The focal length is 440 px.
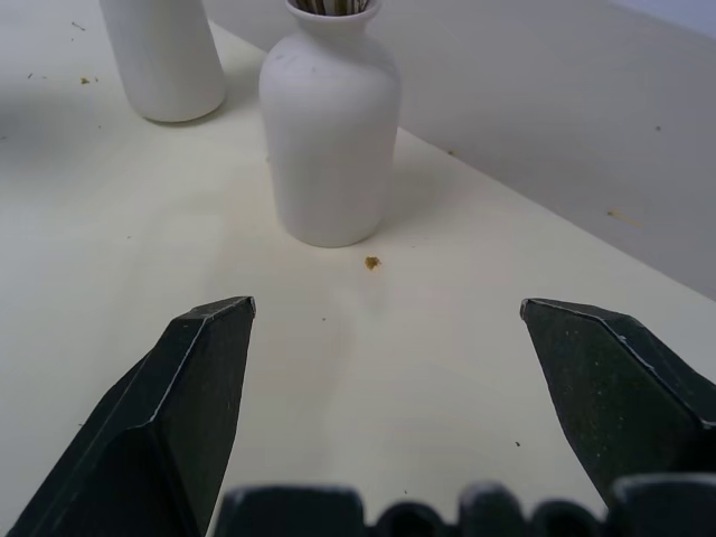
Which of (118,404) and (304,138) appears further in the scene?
(304,138)

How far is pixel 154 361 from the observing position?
6.6 cm

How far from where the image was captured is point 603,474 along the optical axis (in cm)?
7.4

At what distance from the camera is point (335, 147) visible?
0.23m

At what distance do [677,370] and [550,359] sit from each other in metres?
0.03

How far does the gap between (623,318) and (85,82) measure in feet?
1.56

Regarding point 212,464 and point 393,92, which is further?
point 393,92

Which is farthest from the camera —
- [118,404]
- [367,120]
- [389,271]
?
[389,271]

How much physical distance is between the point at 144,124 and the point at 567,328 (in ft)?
1.26

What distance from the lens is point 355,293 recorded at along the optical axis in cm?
28.3

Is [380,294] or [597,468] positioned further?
[380,294]

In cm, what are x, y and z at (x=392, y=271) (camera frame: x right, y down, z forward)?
(2.7, 0.2, 29.6)

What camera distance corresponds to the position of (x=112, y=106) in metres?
0.39

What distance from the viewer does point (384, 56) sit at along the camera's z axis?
22.9cm

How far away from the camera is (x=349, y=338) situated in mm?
262

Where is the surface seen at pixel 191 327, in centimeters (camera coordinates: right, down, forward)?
(-2.7, 1.0, 7.4)

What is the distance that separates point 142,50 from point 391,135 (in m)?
0.20

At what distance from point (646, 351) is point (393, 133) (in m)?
0.21

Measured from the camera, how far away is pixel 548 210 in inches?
13.49

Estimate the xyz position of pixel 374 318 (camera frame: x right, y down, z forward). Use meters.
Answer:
(0.014, 0.031, 0.272)

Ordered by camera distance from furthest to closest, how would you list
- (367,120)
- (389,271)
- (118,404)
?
(389,271) → (367,120) → (118,404)

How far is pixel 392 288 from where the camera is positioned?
0.941 ft

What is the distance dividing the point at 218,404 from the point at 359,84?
18.5 centimetres
